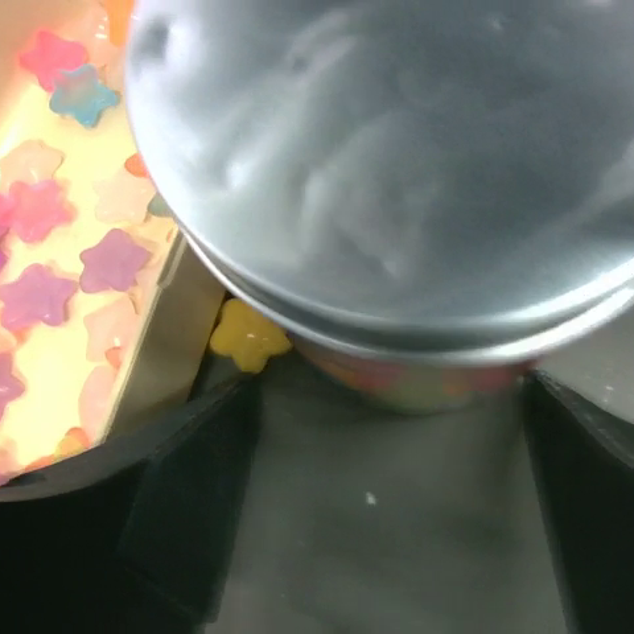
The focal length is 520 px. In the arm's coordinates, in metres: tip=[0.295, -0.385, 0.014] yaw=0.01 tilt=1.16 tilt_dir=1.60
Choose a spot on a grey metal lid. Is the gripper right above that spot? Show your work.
Grey metal lid: pixel (433, 178)
Spot straight below the gripper: (389, 384)
Gap right in the image ≈ 0.011 m
Gap up in the image ≈ 0.010 m
Image right, in the arm's axes = (cos(yaw), sin(yaw)) = (cos(0.01), sin(0.01)) = (1.000, 0.010)
Image up, in the arm's axes = (-sin(yaw), cos(yaw)) = (-0.010, 1.000)
Move = gap right × image right + gap up × image up = 0.011 × (1.000, 0.010) + 0.010 × (-0.010, 1.000) = (0.011, 0.010) m
Target = tip + move = (0.295, -0.385) + (0.011, 0.010) = (0.306, -0.375) m
Distance to move = √(0.011² + 0.010²) = 0.015 m
Lined up (within 0.02 m)? 0.015 < 0.02, so yes
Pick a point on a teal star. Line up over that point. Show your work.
Teal star: pixel (81, 98)
Spot straight below the gripper: (389, 384)
Gap right in the image ≈ -0.102 m
Gap up in the image ≈ 0.096 m
Image right, in the arm's axes = (cos(yaw), sin(yaw)) = (cos(0.01), sin(0.01)) = (1.000, 0.010)
Image up, in the arm's axes = (-sin(yaw), cos(yaw)) = (-0.010, 1.000)
Move = gap right × image right + gap up × image up = -0.102 × (1.000, 0.010) + 0.096 × (-0.010, 1.000) = (-0.103, 0.095) m
Target = tip + move = (0.295, -0.385) + (-0.103, 0.095) = (0.192, -0.290) m
Distance to move = √((-0.103)² + 0.095²) = 0.140 m
Lined up before moving (within 0.02 m)? 0.140 ≥ 0.02, so no
